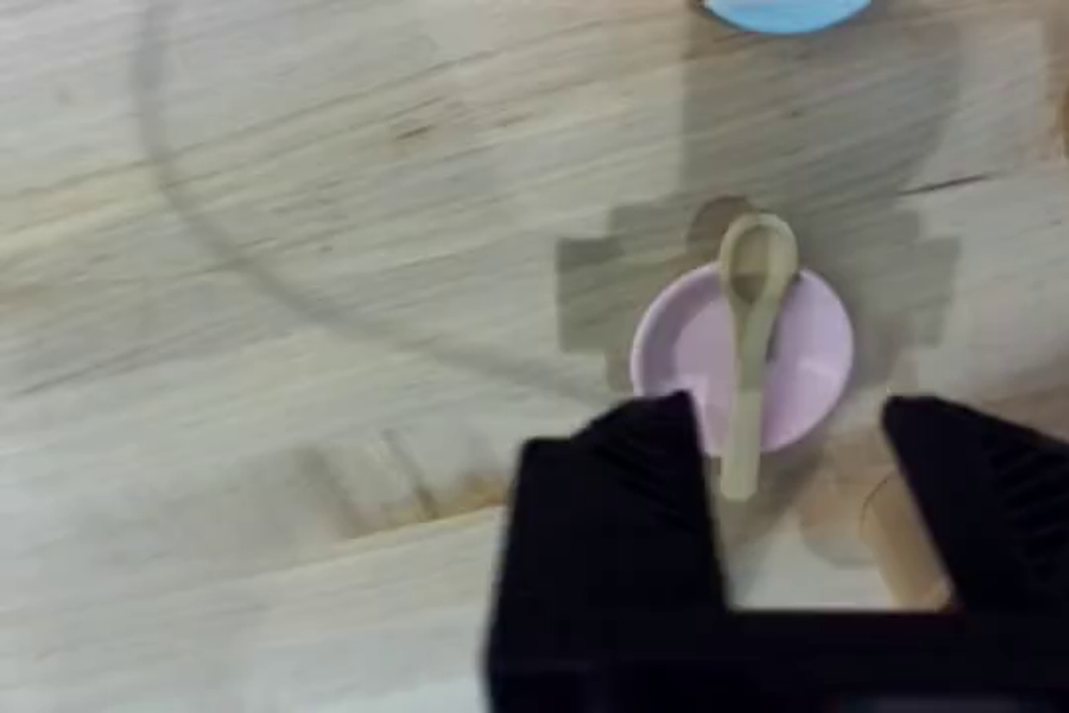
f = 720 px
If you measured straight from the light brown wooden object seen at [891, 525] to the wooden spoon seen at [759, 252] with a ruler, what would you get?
Approximately 5.1 inches.
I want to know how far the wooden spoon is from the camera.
Close to 9.4 inches.
